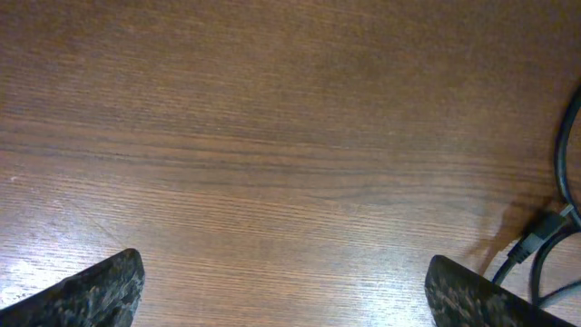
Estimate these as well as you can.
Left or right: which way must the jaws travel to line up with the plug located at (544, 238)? right
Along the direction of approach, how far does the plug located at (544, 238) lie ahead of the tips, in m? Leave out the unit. 0.095
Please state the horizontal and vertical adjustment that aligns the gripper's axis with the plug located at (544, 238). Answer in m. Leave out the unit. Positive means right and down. [0.183, 0.069]
